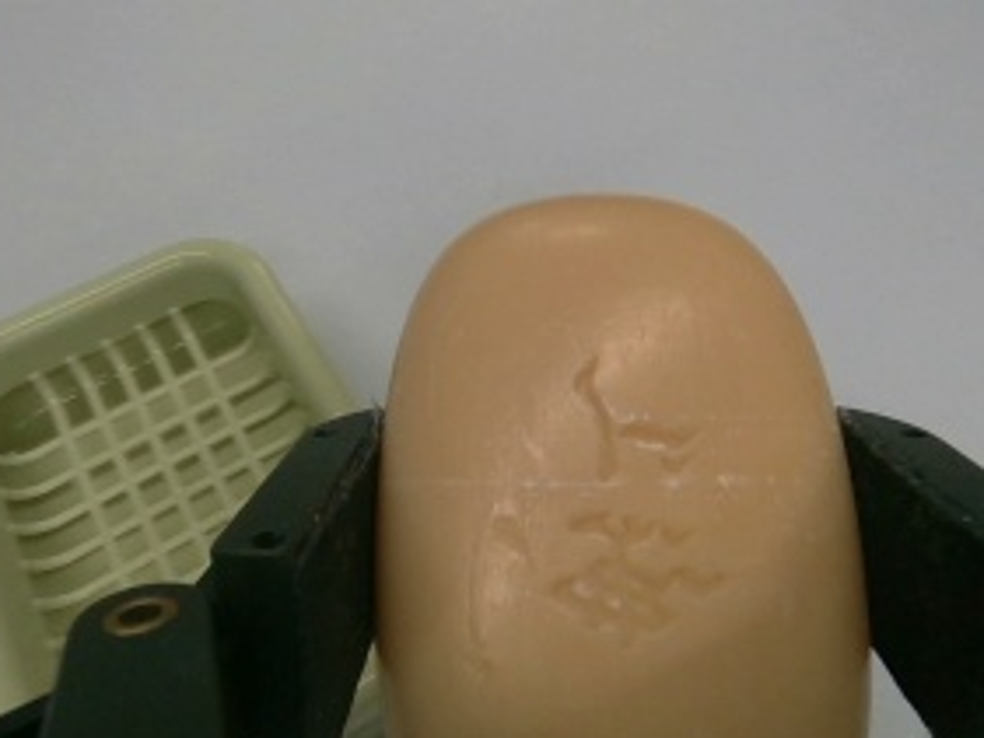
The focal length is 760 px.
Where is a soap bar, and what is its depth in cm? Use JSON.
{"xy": [625, 634], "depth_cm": 7.1}
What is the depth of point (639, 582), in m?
0.07
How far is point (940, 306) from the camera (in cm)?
21.0
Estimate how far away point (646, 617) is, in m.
0.07
